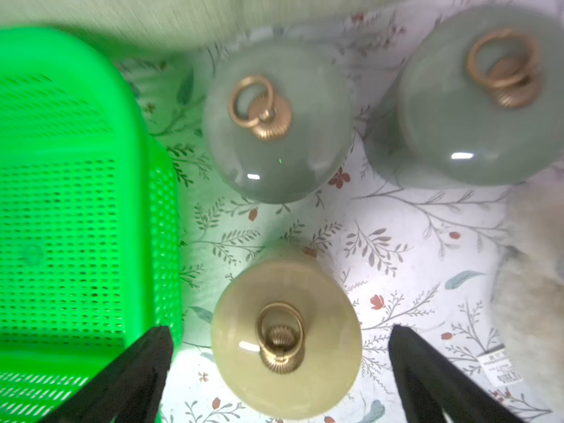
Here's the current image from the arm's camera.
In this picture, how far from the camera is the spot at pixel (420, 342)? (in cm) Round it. 8
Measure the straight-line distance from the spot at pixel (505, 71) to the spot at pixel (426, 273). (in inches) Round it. 6
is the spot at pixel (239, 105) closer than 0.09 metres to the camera no
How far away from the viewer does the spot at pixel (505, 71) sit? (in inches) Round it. 4
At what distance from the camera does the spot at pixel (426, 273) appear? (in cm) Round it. 20
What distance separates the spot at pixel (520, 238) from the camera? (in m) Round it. 0.17
